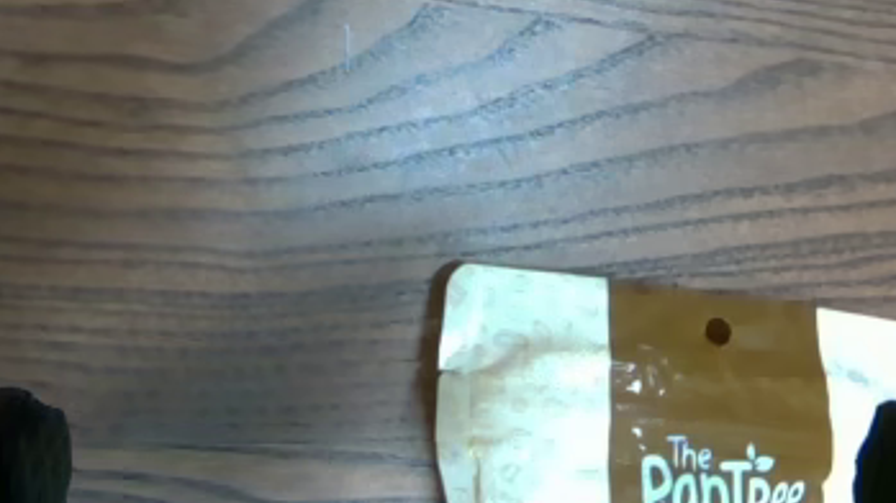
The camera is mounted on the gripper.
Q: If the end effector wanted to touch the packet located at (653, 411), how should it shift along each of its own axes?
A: right 5.1 centimetres, then down 8.3 centimetres, then forward 9.0 centimetres
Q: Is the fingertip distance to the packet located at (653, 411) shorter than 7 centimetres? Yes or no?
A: no
